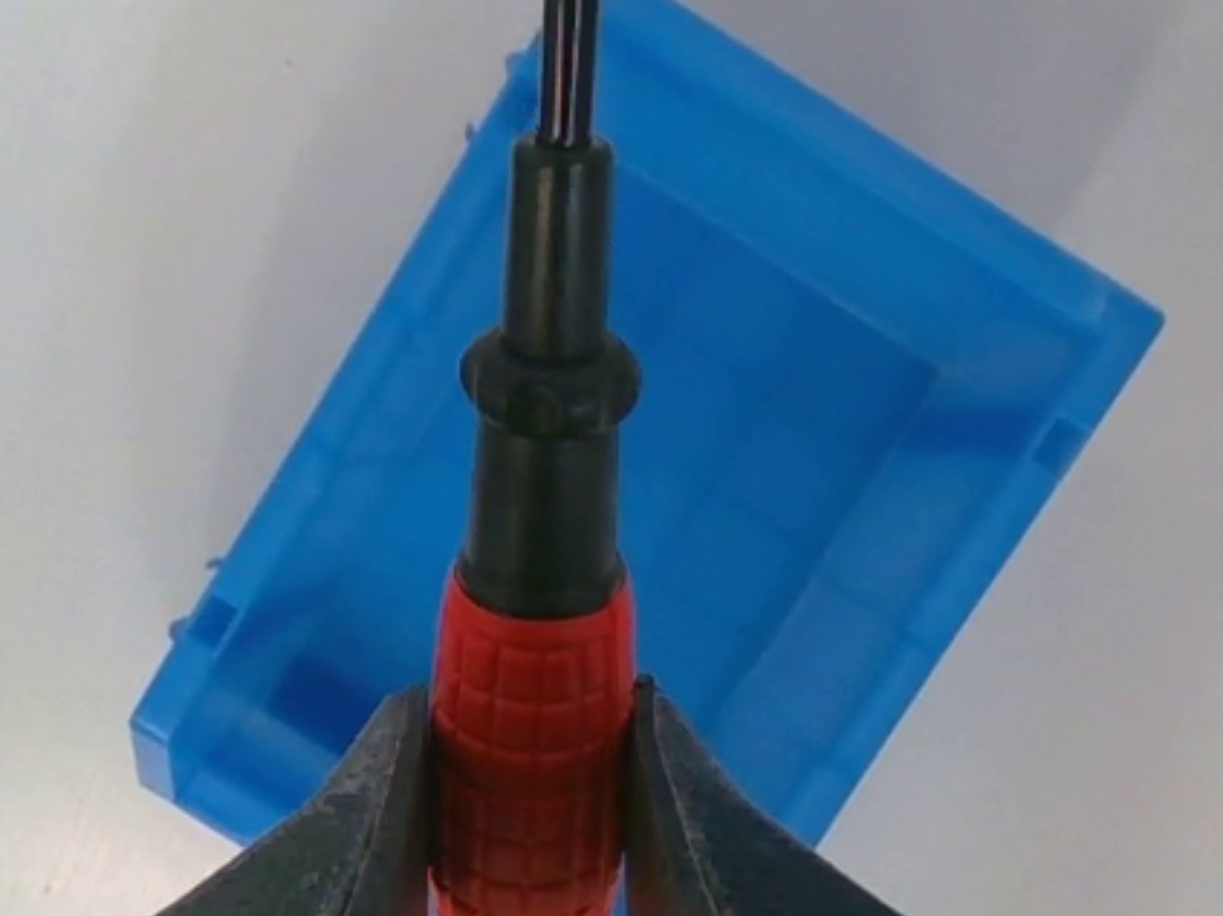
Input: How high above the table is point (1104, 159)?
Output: 0.0 inches.
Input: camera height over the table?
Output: 15.4 inches.
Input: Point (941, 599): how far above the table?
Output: 4.3 inches.
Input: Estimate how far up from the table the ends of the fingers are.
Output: 9.6 inches.
